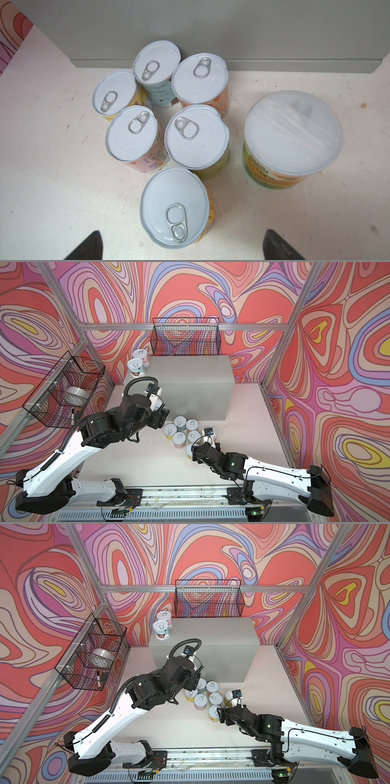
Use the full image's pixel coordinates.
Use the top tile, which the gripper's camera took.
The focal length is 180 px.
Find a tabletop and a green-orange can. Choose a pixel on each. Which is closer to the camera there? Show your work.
Tabletop: at (16, 172), depth ~ 35.0 cm
Green-orange can: at (292, 133), depth ~ 15.4 cm
Compare the depths: 15.4 < 35.0
Closer to the camera: green-orange can
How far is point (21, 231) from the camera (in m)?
0.298
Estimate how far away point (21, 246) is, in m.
0.288
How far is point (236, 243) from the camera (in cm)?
21.0
